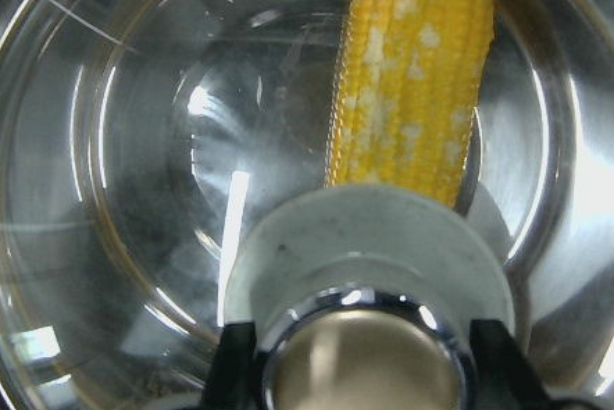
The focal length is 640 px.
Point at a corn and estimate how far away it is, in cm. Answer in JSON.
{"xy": [417, 38], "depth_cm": 21.2}
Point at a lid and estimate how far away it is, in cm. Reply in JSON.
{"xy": [136, 84], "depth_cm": 26.2}
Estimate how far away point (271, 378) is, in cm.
12.9
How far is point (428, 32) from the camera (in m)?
0.212
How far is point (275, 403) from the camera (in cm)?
12.5
